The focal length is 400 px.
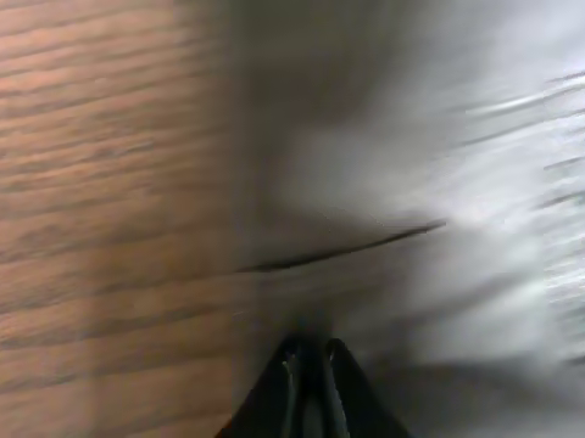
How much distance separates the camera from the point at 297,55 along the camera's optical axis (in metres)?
0.116

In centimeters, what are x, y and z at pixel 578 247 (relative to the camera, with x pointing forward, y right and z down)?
(11.0, 8.3, 0.8)

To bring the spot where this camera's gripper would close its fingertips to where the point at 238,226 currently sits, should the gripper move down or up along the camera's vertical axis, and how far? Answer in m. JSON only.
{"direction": "up", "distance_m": 0.032}

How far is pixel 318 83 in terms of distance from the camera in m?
0.114

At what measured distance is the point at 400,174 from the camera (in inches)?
4.36

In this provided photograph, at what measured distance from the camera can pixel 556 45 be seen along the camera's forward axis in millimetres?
119

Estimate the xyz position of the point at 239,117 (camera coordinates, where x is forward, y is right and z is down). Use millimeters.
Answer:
(112, -15, -29)

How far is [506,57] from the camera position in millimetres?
118

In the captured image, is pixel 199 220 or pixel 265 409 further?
pixel 199 220

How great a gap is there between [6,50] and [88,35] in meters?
0.022

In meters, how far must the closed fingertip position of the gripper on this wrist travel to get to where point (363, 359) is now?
0.018

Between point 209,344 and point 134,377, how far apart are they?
0.020 metres

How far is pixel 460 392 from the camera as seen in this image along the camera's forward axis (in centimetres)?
10.3

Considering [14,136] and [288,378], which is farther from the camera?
[14,136]

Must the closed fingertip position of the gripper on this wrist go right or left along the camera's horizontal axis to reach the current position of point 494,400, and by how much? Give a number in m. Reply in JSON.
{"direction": "right", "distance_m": 0.051}

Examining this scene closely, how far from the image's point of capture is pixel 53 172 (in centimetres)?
10.8

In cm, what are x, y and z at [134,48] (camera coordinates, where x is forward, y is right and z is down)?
(11.5, -4.5, -4.9)

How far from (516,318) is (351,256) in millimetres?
49

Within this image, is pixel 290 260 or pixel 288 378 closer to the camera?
pixel 288 378

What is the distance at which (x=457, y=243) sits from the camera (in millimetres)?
109

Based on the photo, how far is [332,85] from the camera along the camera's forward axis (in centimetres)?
11.4

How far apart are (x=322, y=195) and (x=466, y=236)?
0.042 m

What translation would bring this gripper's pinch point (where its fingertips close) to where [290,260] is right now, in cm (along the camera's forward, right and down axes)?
(1.1, -0.4, -2.3)

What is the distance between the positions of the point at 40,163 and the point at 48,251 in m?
0.024

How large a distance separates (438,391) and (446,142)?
0.069 meters
